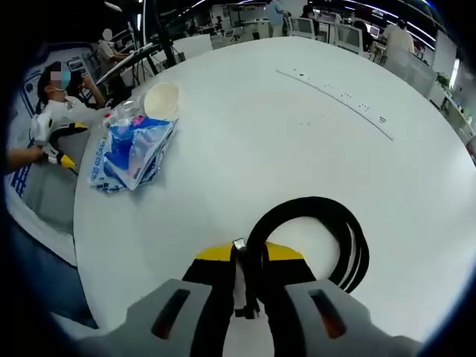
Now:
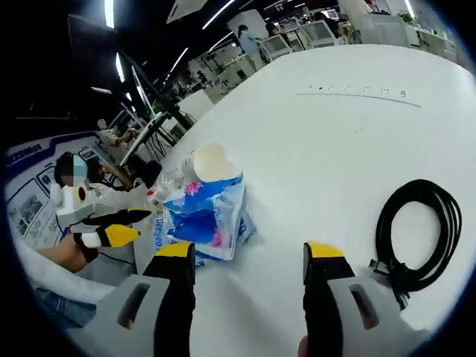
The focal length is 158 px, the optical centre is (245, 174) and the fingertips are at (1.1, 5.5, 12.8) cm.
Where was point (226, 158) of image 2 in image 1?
[177, 102]
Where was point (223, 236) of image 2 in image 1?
[133, 167]
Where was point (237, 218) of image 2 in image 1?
[151, 156]
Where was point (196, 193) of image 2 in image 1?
[137, 125]
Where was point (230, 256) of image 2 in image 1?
[133, 186]
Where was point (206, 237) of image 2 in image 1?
[125, 165]
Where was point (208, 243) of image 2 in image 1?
[125, 171]
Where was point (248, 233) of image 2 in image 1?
[153, 171]
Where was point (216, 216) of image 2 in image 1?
[132, 148]
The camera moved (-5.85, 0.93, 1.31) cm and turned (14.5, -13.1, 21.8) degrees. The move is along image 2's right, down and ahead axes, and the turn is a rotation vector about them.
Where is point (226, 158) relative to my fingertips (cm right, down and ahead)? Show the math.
In image 1: (177, 102)
Lens distortion: too large to triangulate
Estimated depth ~ 29.1 cm
Right of the camera ~ -3.6 cm
Down from the camera ~ -2.8 cm
Offset = (right, down, depth) - fingertips = (-3.6, -2.8, 29.1) - (1.1, 5.5, 12.8) = (-4.7, -8.3, 16.3) cm
Would the fingertips close on that exact spot? no
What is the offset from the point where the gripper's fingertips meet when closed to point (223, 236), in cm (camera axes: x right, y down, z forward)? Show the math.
In image 1: (133, 167)
Lens distortion: too large to triangulate
Estimated depth ~ 15.0 cm
Right of the camera ~ -2.2 cm
Down from the camera ~ 6.4 cm
Offset = (right, down, depth) - fingertips = (-2.2, 6.4, 15.0) - (1.1, 5.5, 12.8) = (-3.3, 0.9, 2.2) cm
Would the fingertips close on that exact spot? no
